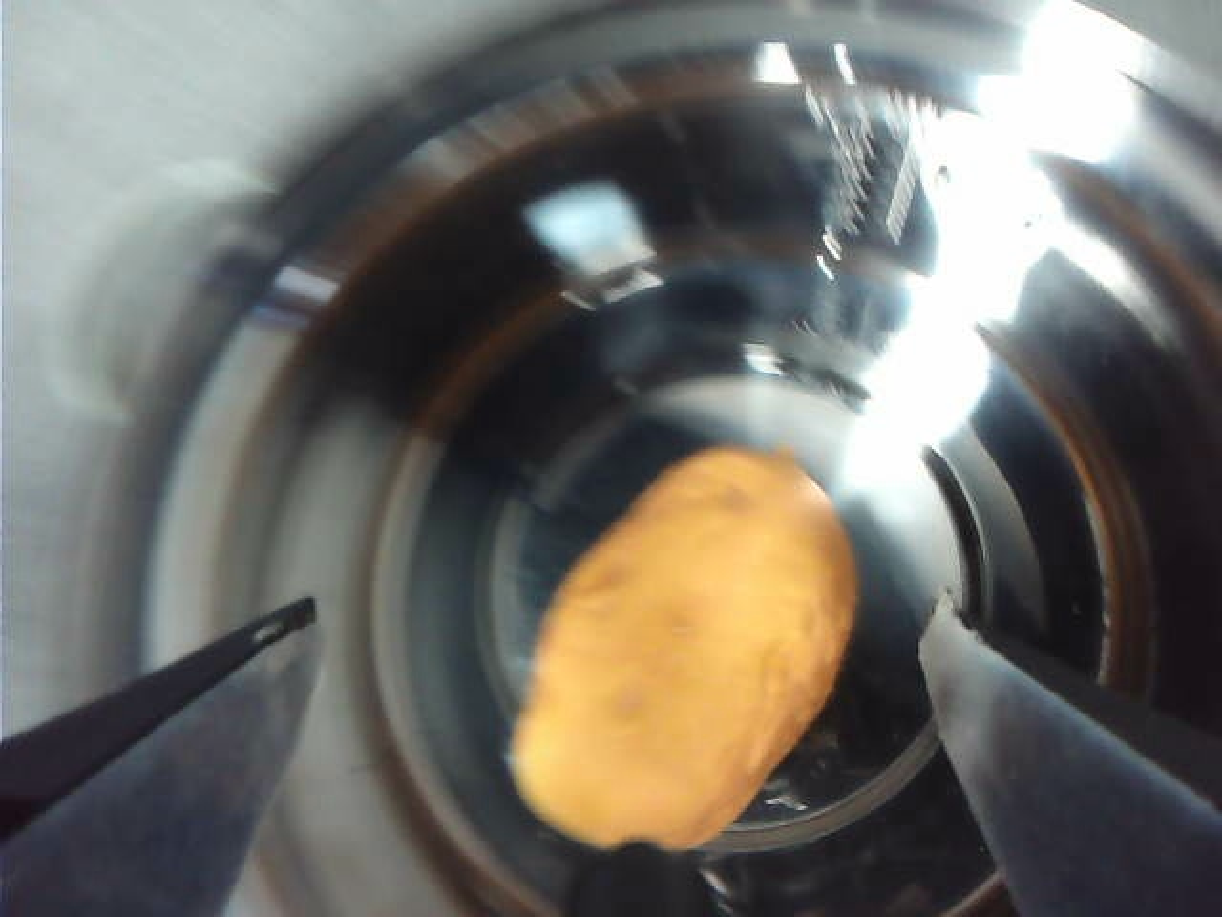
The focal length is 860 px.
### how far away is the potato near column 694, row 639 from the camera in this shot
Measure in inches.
That's 6.7 in.

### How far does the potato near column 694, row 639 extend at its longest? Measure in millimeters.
Roughly 89 mm at its longest.

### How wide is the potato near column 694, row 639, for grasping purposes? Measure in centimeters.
That'd be about 6.0 cm.

